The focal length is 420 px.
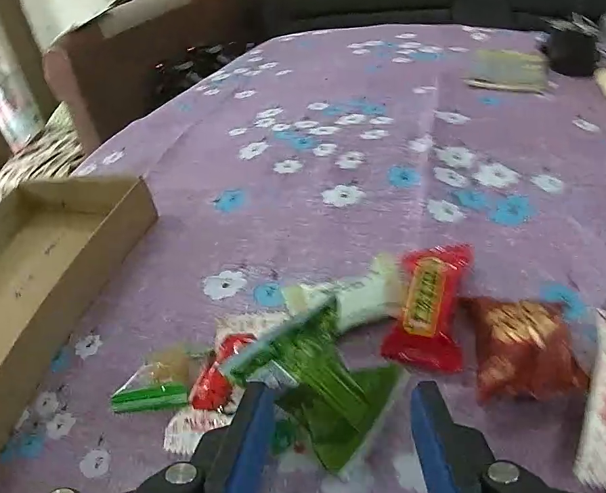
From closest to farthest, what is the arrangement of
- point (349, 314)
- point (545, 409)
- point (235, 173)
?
point (545, 409) → point (349, 314) → point (235, 173)

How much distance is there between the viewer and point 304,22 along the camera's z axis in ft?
4.709

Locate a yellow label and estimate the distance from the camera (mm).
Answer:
(429, 306), 166 mm

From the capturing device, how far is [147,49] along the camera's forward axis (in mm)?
1284

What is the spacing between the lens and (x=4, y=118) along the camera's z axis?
96.30 inches

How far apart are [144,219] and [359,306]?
0.192m

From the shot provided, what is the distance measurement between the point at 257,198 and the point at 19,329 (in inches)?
7.91

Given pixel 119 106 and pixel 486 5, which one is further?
pixel 119 106

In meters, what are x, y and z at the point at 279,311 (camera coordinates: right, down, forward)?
(-0.012, 0.032, 0.208)

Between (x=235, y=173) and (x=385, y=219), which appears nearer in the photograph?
(x=385, y=219)

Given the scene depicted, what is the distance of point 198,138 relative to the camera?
401 millimetres

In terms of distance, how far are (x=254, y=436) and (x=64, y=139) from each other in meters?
2.452

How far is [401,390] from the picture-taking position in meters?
0.157

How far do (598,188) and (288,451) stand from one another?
235 millimetres

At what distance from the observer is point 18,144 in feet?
8.496

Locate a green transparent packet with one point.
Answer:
(337,387)

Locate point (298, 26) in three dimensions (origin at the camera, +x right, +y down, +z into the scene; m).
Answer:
(-0.035, -0.852, 1.457)

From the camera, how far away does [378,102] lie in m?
0.367

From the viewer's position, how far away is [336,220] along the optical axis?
25.0 cm
